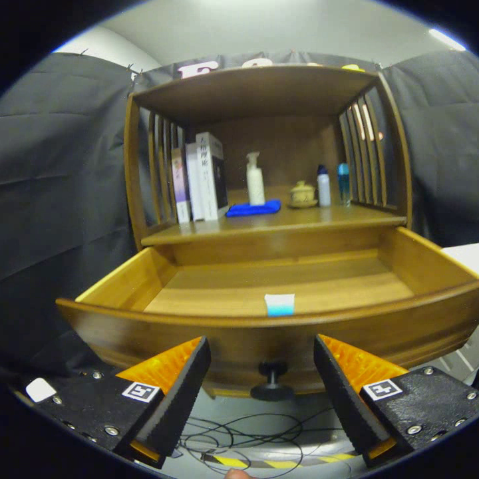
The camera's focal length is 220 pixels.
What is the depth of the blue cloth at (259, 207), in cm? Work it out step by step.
Real span ≈ 14.1 cm
Edge pixels: (227, 212), (280, 205)
Span in the image = √((280 − 227)² + (212 − 205)²) = 53 px
Depth = focal length × real span ÷ span in the image = 220 × 14.1 ÷ 53 = 58.5 cm
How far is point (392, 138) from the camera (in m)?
0.316
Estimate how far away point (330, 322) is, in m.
0.131
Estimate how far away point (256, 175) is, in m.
0.570
